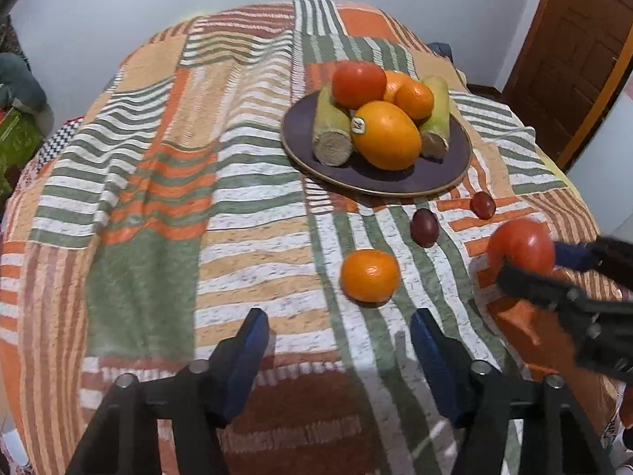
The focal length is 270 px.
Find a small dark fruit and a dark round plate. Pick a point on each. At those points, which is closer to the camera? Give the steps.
Small dark fruit: pixel (424, 224), depth: about 18.5 cm
Dark round plate: pixel (429, 176), depth: about 22.9 cm
Comparison: 18.5 < 22.9
Closer: small dark fruit
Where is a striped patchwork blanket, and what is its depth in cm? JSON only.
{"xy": [175, 218], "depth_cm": 19.5}
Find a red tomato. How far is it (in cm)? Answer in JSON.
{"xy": [522, 240], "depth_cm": 12.7}
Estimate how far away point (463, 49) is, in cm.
136.1
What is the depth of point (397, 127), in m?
0.196
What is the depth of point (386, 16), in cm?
50.3
